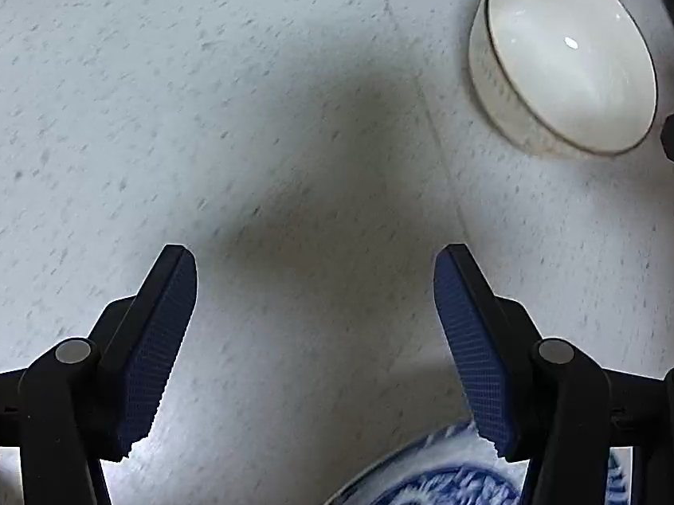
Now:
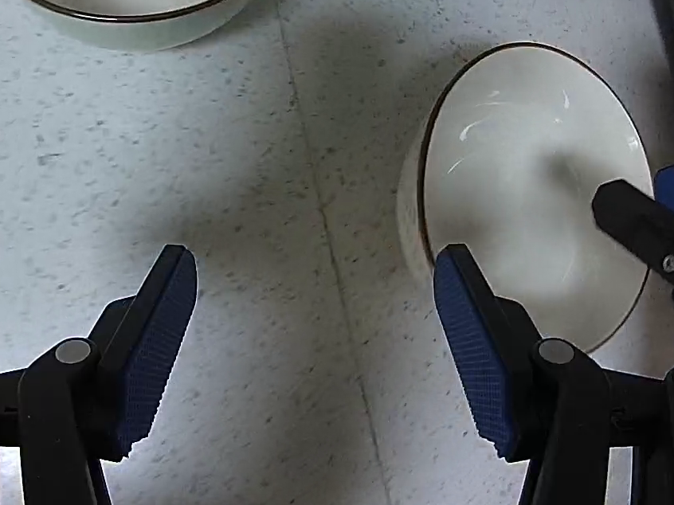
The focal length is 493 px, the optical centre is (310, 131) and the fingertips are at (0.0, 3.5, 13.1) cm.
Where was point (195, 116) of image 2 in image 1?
[319, 17]
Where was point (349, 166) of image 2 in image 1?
[430, 51]
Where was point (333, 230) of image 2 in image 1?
[426, 94]
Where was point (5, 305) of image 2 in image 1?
[173, 155]
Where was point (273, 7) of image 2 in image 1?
out of view
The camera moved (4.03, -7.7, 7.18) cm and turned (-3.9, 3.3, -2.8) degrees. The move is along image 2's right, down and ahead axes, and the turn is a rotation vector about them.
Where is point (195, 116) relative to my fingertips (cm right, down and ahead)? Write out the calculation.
In image 1: (319, 17)
Lens distortion: small
Without the rotation = (319, 17) rotated by (3.9, -3.3, 2.8) degrees = (297, -19)
Parallax in y = -19 - 116 = -135 px
Pixels from centre = -19 - 131 = -150 px
Depth = (focal length · move down - pixels from centre · move ahead) / parallax = (493 · (-7.7) - (-150) · 7.18) / (-135) = (-3796.1 - (-1077)) / (-135) = -2719.1 / (-135) = 20.1 cm
Right of the camera = (x - centre x) · depth / focal length = (195 - 310) · 20.1 / 493 = -4.7 cm
Down from the camera = (y - centre y) · depth / focal length = (116 - 131) · 20.1 / 493 = -0.6 cm
From the fingertips = (right, down, depth) - fingertips = (-4.7, -0.6, 20.1) - (0.0, 3.5, 13.1) = (-4.7, -4.1, 7.0) cm
Between the fingers? no
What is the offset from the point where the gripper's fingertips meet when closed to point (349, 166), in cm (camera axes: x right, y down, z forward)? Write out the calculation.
In image 1: (430, 51)
Lens distortion: small
Without the rotation = (430, 51) rotated by (3.9, -3.3, 2.8) degrees = (406, 23)
Parallax in y = 23 - 166 = -143 px
Pixels from centre = 23 - 131 = -108 px
Depth = (focal length · move down - pixels from centre · move ahead) / parallax = (493 · (-7.7) - (-108) · 7.18) / (-143) = (-3796.1 - (-775.44)) / (-143) = -3020.66 / (-143) = 21.1 cm
Right of the camera = (x - centre x) · depth / focal length = (349 - 310) · 21.1 / 493 = 1.7 cm
Down from the camera = (y - centre y) · depth / focal length = (166 - 131) · 21.1 / 493 = 1.5 cm
From the fingertips = (right, down, depth) - fingertips = (1.7, 1.5, 21.1) - (0.0, 3.5, 13.1) = (1.7, -2.0, 8.0) cm
Between the fingers? no
